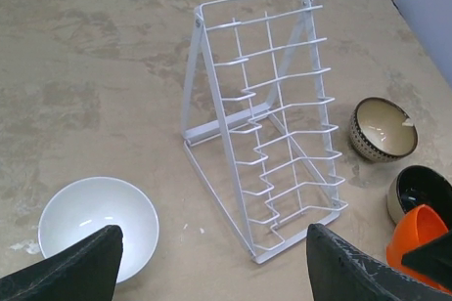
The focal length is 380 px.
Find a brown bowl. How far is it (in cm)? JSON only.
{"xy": [383, 133], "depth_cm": 64.1}
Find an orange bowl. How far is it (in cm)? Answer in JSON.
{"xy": [413, 224], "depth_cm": 42.8}
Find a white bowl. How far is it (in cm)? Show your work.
Location: (94, 203)
Edges: (46, 206), (156, 243)
Size in the image = √((156 − 46)² + (243 − 206)²) = 116 px
Real size ≈ 11.6 cm
Depth = focal length × real size ÷ size in the image = 380 × 11.6 ÷ 116 = 38.0 cm
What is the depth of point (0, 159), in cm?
45.5
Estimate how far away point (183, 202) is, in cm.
50.1
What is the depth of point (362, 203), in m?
0.588
